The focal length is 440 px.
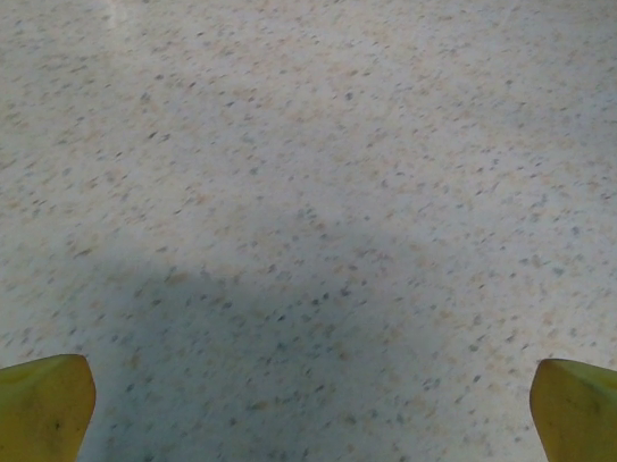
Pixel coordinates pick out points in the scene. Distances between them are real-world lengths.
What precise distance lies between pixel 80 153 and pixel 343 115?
12.6 cm

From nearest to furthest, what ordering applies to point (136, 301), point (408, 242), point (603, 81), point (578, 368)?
point (578, 368), point (136, 301), point (408, 242), point (603, 81)

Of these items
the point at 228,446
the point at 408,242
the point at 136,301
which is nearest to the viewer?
the point at 228,446

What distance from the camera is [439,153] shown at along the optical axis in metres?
0.22

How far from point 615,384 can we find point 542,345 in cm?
10.3

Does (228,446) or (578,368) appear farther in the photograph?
(228,446)

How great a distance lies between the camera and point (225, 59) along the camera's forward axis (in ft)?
0.77

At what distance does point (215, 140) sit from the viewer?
8.17 inches

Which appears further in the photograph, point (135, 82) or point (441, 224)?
point (135, 82)

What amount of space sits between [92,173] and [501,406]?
0.621 feet

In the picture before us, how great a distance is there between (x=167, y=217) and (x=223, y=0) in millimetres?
154

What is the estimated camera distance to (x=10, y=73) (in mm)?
216

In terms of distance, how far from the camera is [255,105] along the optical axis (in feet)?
0.72

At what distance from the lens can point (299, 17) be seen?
0.852 feet

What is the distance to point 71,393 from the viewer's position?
0.284ft

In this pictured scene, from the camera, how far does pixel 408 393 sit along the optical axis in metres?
0.16

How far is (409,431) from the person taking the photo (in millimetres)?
152

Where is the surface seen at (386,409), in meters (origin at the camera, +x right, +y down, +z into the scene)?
(0.027, 0.062, 0.155)

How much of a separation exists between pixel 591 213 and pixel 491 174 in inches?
1.93

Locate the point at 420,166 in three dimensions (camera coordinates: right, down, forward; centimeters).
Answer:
(5.4, -3.1, 21.1)

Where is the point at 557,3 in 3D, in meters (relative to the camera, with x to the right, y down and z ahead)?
(0.168, -0.154, 0.294)

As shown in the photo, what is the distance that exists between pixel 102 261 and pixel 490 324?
154 millimetres

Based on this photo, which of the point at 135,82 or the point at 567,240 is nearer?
the point at 567,240
